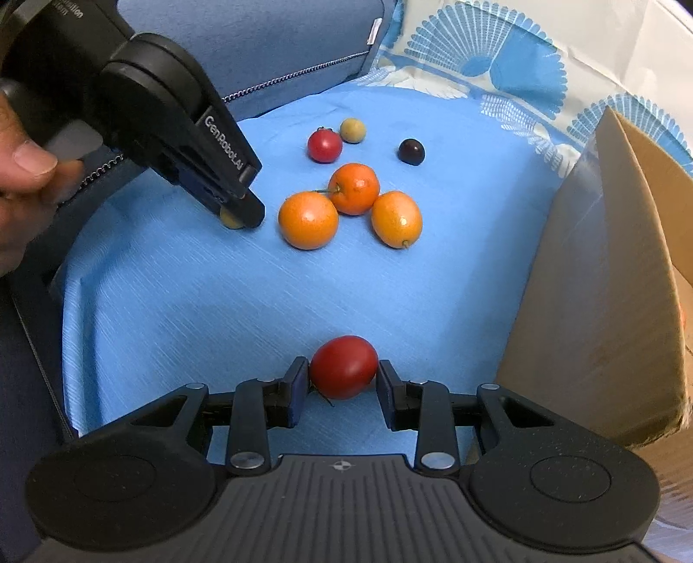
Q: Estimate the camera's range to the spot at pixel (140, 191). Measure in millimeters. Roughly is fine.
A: 213 mm
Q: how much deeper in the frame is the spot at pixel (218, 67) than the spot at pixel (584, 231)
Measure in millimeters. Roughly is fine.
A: 81 mm
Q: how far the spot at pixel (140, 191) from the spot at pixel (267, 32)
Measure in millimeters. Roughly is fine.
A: 213 mm
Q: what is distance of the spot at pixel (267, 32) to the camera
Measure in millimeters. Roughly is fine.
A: 253 mm
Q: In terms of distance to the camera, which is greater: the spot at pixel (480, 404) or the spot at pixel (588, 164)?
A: the spot at pixel (588, 164)
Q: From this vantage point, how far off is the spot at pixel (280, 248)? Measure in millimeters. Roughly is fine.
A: 214 mm
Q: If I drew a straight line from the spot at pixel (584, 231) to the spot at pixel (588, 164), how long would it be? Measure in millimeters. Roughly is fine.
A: 114 mm
